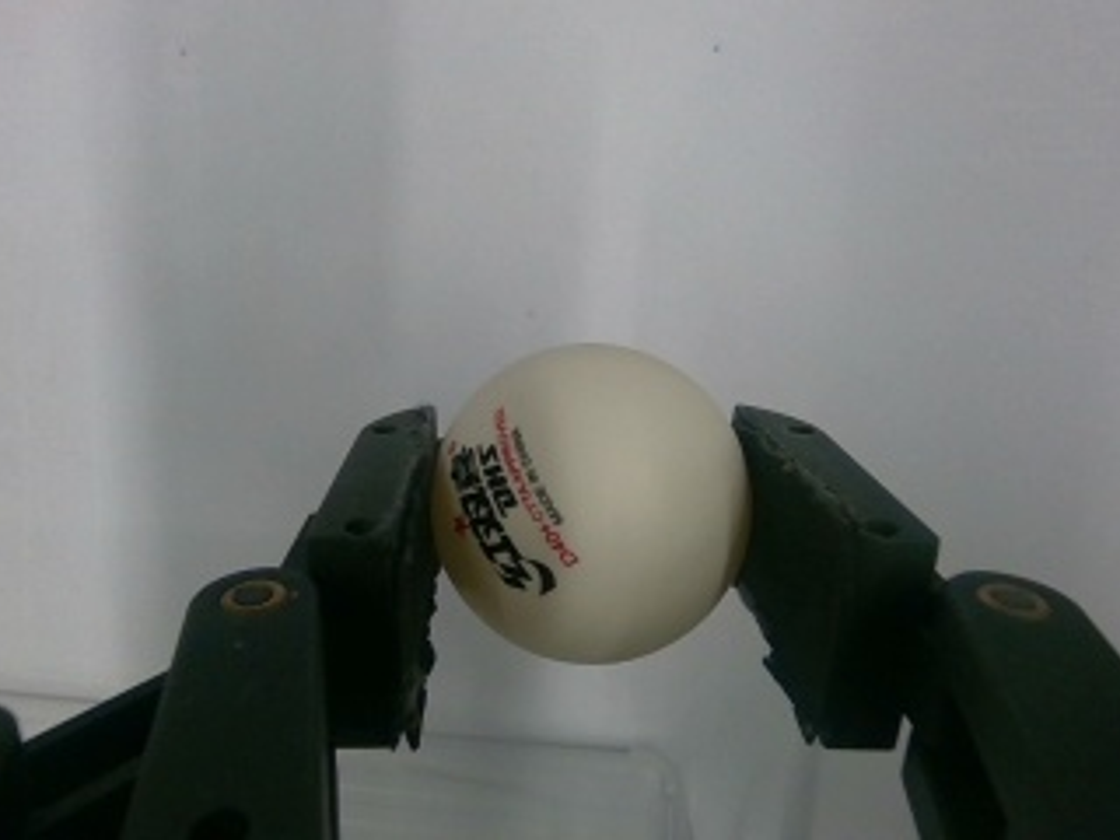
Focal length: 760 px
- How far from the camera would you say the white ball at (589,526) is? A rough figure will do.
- 7 cm
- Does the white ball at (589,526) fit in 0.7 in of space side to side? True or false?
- false
